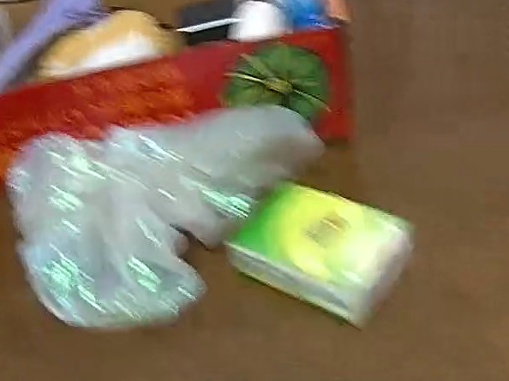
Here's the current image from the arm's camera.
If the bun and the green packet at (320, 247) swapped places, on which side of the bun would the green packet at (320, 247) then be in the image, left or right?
Left
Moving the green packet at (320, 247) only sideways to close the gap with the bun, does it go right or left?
Left
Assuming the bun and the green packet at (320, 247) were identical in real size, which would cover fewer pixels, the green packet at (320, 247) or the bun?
The bun
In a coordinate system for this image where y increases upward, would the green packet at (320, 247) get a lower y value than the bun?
Yes
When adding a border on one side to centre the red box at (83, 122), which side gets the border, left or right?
Left
